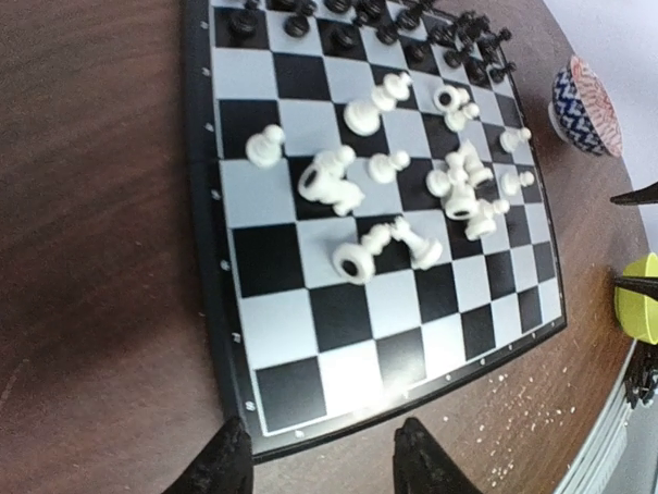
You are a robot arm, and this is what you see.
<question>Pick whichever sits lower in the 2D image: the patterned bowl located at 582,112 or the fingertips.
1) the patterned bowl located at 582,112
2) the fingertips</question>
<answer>2</answer>
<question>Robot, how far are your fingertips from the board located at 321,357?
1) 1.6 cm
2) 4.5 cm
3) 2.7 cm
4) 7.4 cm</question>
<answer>4</answer>
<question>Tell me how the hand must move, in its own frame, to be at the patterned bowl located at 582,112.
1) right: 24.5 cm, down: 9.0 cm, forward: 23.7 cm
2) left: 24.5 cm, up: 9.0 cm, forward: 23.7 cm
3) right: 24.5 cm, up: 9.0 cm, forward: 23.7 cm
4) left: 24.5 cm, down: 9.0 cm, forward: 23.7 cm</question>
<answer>3</answer>
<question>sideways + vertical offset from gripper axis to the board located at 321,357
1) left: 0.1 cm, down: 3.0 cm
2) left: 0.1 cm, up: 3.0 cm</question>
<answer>1</answer>
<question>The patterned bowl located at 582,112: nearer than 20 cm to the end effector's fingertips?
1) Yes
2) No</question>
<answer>2</answer>
